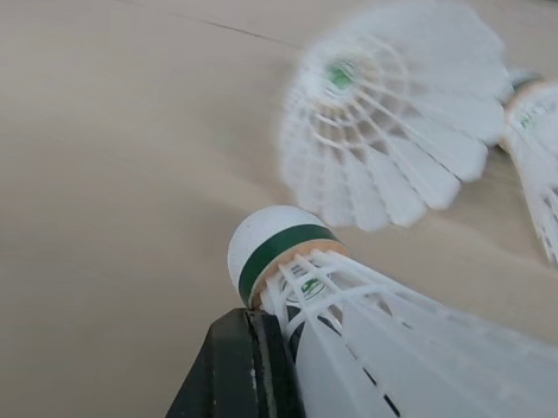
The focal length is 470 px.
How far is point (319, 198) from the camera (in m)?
0.149
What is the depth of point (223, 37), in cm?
22.1
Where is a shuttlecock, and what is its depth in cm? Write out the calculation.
Pixel: (394, 113)
Edge pixels: (286, 96), (501, 128)
Span in pixels = sqrt((501 - 286)**2 + (128 - 96)**2) = 217 px
Physical span ~ 7.7 cm
Distance from the camera = focal length * physical span / span in pixels = 470 * 7.7 / 217 = 16.7 cm
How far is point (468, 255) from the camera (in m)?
0.141
